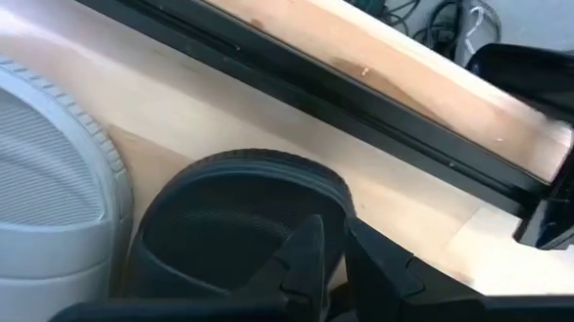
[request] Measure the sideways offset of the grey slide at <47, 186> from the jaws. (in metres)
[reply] 0.146 metres to the left.
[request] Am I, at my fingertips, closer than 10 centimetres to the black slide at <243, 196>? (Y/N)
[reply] Y.
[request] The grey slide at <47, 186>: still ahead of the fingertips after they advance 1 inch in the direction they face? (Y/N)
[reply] Y.
